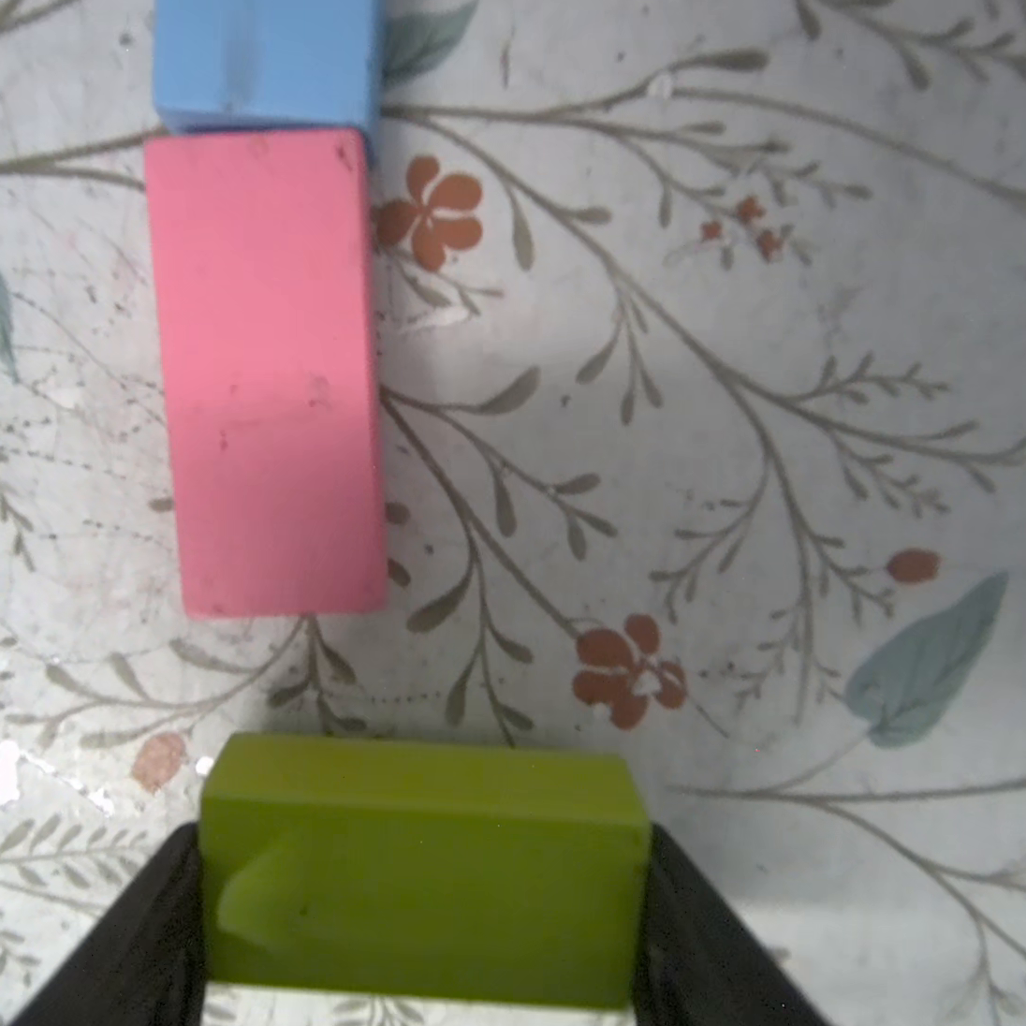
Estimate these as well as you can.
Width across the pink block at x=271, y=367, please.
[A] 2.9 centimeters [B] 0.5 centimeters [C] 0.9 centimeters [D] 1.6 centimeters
[A]

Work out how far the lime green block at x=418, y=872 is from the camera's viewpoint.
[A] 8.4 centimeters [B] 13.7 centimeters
[A]

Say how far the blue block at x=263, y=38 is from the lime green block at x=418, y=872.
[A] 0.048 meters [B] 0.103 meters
[B]

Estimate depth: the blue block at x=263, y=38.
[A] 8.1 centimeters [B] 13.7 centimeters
[A]

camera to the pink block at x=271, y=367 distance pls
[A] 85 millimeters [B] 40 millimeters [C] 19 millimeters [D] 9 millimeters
[A]

